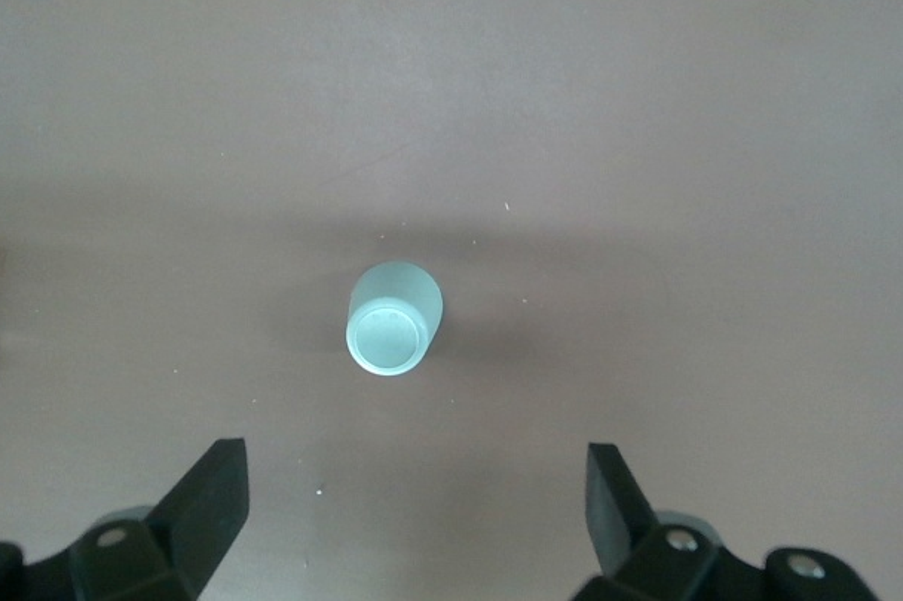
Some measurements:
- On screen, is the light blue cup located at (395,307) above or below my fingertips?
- In the shot, the light blue cup located at (395,307) is above the fingertips.
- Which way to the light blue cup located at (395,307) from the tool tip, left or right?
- Left, I think.
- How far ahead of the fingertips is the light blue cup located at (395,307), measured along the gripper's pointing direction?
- Approximately 8.9 in.
